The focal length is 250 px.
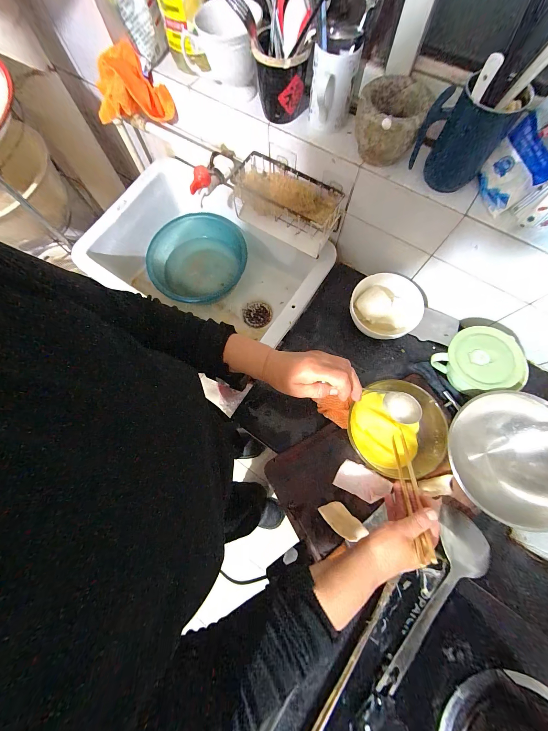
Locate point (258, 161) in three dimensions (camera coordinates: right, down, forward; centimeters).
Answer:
(-3.4, -45.8, 57.2)

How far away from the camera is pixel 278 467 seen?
1.794 feet

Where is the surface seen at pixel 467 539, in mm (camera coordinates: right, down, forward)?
(354, 318, 465)

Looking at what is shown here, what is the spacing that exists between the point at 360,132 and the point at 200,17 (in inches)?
13.59

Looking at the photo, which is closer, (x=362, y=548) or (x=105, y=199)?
(x=362, y=548)

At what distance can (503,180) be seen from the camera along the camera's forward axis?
0.406 meters

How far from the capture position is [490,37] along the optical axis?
38.2 centimetres

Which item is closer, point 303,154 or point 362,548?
point 362,548

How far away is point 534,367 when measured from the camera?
23.39 inches

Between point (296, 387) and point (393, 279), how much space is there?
0.418 meters

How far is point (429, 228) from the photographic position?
1.583 ft

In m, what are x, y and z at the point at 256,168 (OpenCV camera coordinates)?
(-0.039, -0.454, 0.585)

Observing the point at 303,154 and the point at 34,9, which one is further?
the point at 34,9

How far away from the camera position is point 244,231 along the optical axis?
0.758 metres

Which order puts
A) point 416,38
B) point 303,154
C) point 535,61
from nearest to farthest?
point 535,61 → point 416,38 → point 303,154

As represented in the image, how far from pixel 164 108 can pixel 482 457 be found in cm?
104.7

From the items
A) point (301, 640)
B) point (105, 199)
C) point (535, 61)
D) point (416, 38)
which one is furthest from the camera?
point (105, 199)

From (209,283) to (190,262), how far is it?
3.51 inches

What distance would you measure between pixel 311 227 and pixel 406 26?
29.1cm

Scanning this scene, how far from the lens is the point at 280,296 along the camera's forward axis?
79.6 cm

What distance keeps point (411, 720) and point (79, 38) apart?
1468 millimetres

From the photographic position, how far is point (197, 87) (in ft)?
1.724

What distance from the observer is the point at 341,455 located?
0.533 meters
